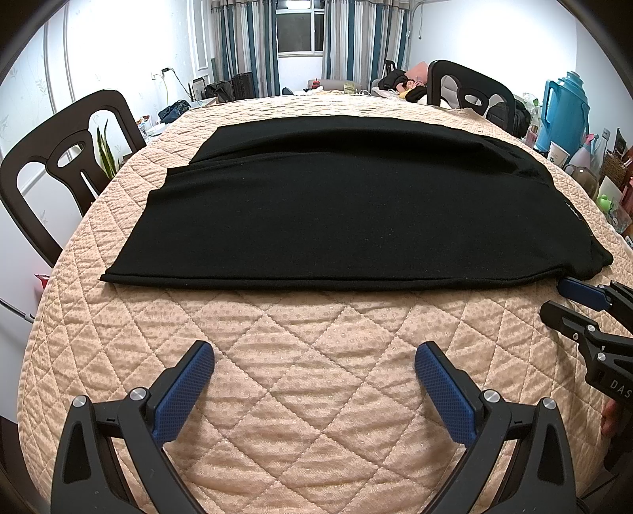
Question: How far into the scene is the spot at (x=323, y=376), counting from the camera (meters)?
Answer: It's roughly 0.101 meters from the lens.

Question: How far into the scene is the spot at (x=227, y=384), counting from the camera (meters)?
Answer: It's roughly 0.097 meters from the lens.

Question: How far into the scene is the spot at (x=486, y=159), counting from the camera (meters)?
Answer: It's roughly 0.219 meters from the lens.

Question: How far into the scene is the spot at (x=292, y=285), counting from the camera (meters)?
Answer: It's roughly 0.128 meters from the lens.

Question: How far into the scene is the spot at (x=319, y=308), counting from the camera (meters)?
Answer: It's roughly 0.123 meters from the lens.

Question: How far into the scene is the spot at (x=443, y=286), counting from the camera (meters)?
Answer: It's roughly 0.128 meters from the lens.

